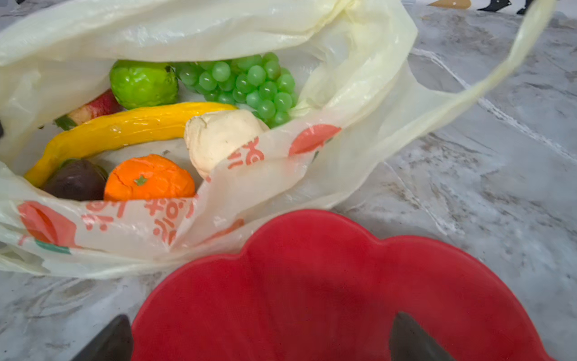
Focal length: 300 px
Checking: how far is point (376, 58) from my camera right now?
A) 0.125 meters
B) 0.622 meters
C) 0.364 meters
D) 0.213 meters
D
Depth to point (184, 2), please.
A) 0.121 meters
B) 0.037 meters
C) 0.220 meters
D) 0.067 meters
C
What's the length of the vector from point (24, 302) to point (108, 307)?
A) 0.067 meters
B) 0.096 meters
A
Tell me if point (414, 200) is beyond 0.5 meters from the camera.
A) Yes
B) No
B
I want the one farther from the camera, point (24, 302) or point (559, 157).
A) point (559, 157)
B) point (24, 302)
A
